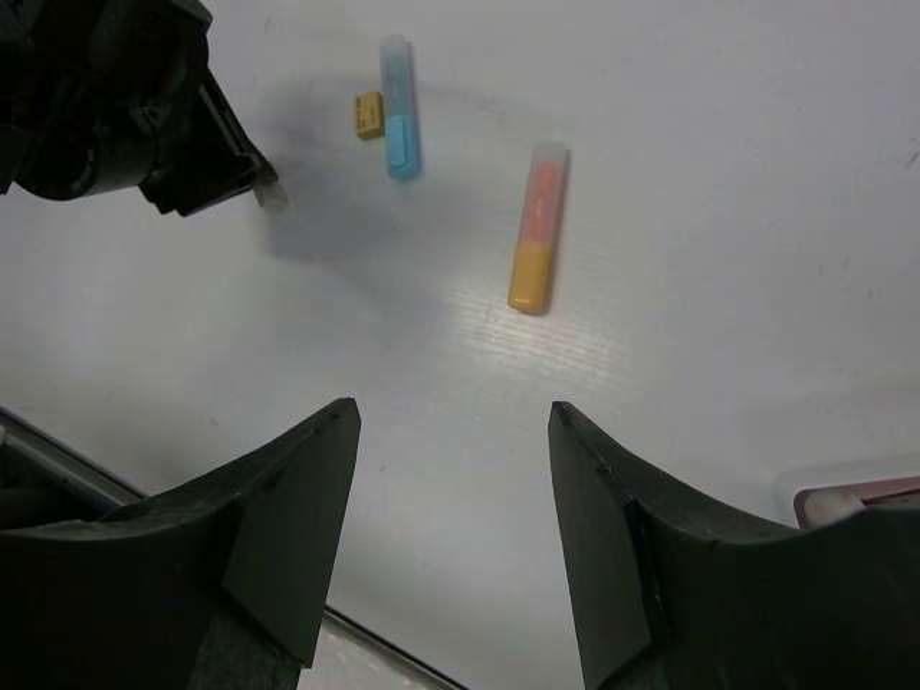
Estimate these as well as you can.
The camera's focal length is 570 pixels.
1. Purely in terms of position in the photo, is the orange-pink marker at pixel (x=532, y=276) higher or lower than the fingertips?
Higher.
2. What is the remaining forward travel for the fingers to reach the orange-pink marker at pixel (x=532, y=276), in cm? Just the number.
19.0
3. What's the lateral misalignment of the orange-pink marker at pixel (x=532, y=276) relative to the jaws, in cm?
4.4 right
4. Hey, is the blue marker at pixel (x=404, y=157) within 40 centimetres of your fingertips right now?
Yes.
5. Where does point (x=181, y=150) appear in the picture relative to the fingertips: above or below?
Above.
